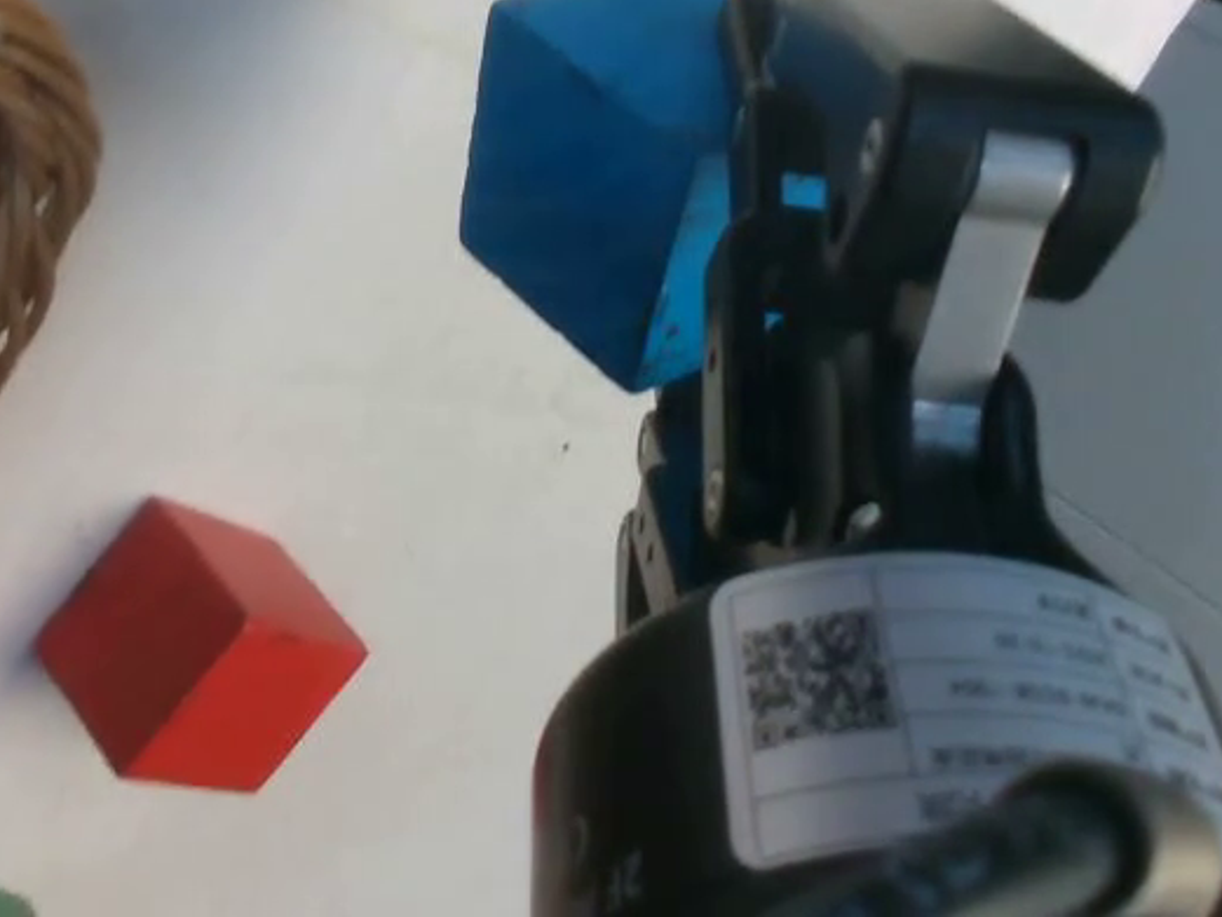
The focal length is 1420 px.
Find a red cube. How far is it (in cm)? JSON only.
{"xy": [195, 648], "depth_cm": 33.3}
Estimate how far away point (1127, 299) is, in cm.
124.1
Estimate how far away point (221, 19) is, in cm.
29.2
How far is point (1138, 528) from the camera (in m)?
1.245
